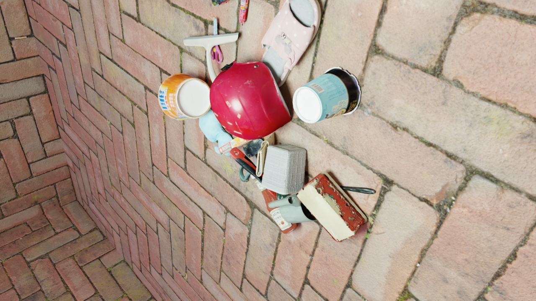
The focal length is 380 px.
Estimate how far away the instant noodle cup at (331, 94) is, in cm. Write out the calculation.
Edge pixels: (292, 103), (359, 86)
Physical span across the line of sight: about 14.9 cm
Span in pixels = sqrt((359 - 292)^2 + (103 - 86)^2) = 69 px
Distance = focal length * physical span / span in pixels = 380 * 14.9 / 69 = 82.1 cm
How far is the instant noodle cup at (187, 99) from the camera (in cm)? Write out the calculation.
Edge pixels: (158, 96), (209, 96)
Physical span across the line of sight: about 15.9 cm
Span in pixels = 209 - 158 = 51 px
Distance = focal length * physical span / span in pixels = 380 * 15.9 / 51 = 118.5 cm
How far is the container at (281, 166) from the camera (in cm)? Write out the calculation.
Edge pixels: (284, 144), (284, 194)
Physical span across the line of sight: about 13.4 cm
Span in pixels = 194 - 144 = 50 px
Distance = focal length * physical span / span in pixels = 380 * 13.4 / 50 = 101.8 cm
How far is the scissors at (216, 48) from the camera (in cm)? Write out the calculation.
Edge pixels: (213, 17), (220, 63)
Physical span across the line of sight: about 13.2 cm
Span in pixels = sqrt((220 - 213)^2 + (63 - 17)^2) = 47 px
Distance = focal length * physical span / span in pixels = 380 * 13.2 / 47 = 106.7 cm
